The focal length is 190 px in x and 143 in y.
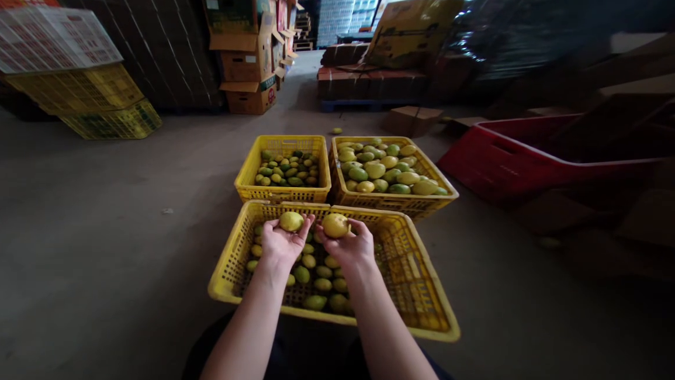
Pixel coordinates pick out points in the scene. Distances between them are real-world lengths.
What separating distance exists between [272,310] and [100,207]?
110.0 cm

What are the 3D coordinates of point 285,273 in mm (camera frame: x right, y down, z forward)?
(-78, 169, 277)

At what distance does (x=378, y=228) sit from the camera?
29.67 inches

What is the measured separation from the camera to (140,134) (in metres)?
1.103

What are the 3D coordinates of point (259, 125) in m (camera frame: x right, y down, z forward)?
(-0.670, -0.762, 1.499)

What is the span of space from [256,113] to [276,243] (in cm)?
183.1

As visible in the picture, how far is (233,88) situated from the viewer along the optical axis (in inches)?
53.17

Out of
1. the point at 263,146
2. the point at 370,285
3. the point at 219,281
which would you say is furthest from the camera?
the point at 263,146

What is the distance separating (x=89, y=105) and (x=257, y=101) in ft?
4.091

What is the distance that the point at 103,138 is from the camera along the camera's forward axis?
1.009 m

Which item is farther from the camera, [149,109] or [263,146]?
[149,109]

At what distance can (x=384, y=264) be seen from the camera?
706mm

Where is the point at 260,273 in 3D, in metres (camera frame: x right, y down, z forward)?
(-0.113, 0.167, 0.260)

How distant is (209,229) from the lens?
708 millimetres

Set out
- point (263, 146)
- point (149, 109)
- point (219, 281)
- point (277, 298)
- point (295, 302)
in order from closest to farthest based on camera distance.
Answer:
1. point (277, 298)
2. point (219, 281)
3. point (295, 302)
4. point (263, 146)
5. point (149, 109)

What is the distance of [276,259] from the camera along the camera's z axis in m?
0.275

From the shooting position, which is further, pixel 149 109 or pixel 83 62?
pixel 149 109

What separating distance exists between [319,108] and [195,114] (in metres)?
1.249

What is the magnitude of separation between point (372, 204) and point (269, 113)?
1572 mm

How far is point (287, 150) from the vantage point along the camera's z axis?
1.010 meters

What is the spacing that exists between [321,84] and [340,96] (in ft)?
0.691

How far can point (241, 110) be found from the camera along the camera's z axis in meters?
1.546

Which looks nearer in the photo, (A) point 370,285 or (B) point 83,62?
(A) point 370,285
